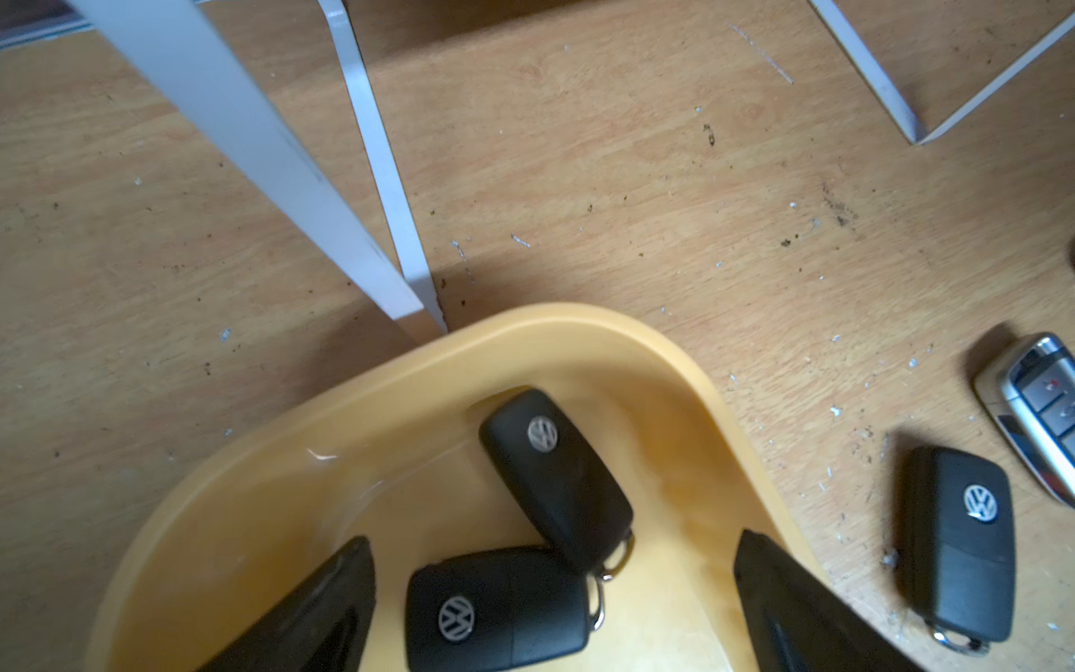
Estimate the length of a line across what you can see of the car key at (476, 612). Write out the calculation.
Actual span ~ 6.1 cm
Edge pixels: (405, 623), (588, 597)
Apparent span = sqrt((588 - 405)**2 + (623 - 597)**2) = 185 px
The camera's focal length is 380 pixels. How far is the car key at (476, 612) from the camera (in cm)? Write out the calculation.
Distance = focal length * actual span / apparent span = 380 * 6.1 / 185 = 12.5 cm
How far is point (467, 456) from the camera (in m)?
0.156
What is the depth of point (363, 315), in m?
0.171
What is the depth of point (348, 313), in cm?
17.1
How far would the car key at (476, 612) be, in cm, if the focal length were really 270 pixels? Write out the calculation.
Distance = focal length * actual span / apparent span = 270 * 6.1 / 185 = 8.9 cm
